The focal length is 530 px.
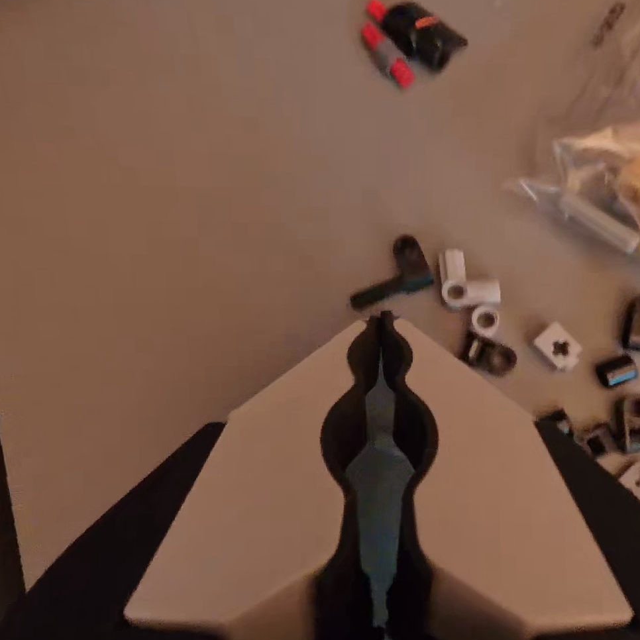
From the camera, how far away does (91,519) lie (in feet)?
0.538

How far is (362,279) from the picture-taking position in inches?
6.30

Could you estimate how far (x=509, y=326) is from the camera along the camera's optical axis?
0.473 feet

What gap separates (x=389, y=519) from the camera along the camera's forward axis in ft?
0.459

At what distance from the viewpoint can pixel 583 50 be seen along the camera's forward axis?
0.159m

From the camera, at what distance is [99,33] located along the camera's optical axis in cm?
20.9

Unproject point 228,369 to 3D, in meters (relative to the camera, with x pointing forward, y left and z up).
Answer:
(0.165, 0.026, -0.016)

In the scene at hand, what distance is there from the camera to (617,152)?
0.133 meters

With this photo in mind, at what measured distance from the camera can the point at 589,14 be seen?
0.161 metres

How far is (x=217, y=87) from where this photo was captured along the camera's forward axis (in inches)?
7.51
